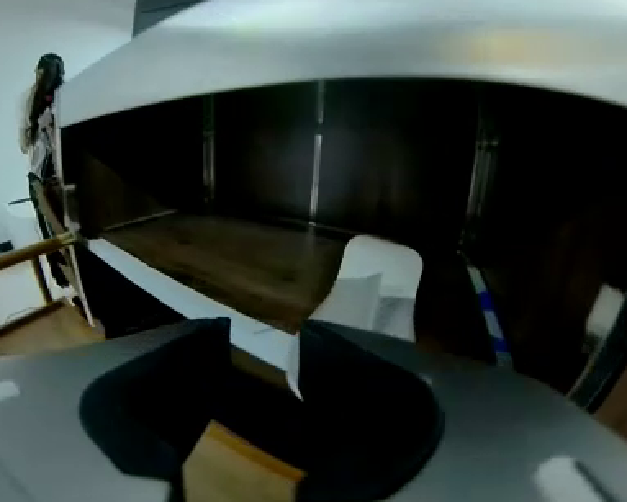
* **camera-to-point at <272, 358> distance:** 246mm
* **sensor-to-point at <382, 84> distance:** 473mm
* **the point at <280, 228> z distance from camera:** 560mm
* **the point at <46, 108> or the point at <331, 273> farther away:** the point at <46, 108>
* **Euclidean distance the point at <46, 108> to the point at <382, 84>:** 1556mm
